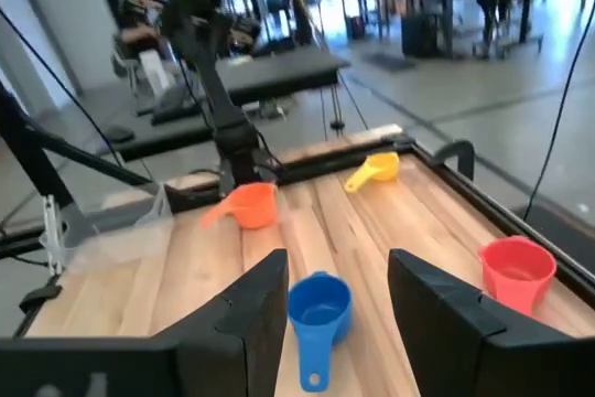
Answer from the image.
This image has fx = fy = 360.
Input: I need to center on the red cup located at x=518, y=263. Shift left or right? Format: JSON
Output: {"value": "right"}
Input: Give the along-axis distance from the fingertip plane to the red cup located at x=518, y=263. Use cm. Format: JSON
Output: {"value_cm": 29.4}
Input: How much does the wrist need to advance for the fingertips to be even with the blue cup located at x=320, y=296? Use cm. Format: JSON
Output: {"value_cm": 28.7}
